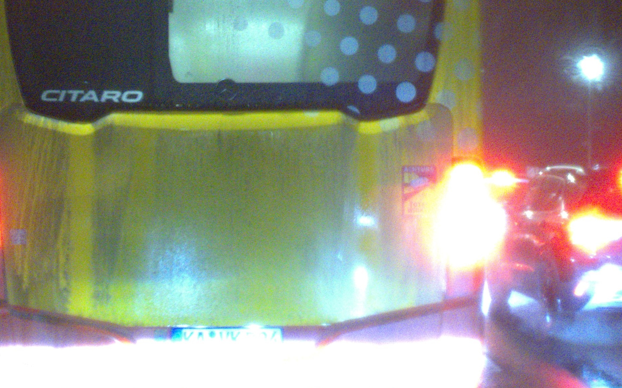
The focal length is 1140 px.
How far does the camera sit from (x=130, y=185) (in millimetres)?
5347

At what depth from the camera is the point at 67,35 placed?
211 inches

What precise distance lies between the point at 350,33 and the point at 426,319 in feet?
4.56

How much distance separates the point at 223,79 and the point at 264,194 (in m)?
0.57

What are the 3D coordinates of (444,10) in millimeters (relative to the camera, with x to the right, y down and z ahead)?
(631, -862, 5385)

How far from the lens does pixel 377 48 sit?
540 centimetres

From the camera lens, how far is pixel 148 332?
5.37 metres

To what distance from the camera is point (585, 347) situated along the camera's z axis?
32.5ft

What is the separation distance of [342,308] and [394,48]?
1.24 meters

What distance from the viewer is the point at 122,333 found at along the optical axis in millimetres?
5374

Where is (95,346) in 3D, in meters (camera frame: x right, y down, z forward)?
(-1.01, 0.72, 5.38)

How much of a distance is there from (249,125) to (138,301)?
3.18 ft

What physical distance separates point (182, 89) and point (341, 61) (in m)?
0.75

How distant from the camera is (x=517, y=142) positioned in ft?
17.8

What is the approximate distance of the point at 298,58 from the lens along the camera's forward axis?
5.39 meters

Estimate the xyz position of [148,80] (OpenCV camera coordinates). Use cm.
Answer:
(-76, -53, 536)

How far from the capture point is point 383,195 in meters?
5.38

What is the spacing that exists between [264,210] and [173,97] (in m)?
0.68
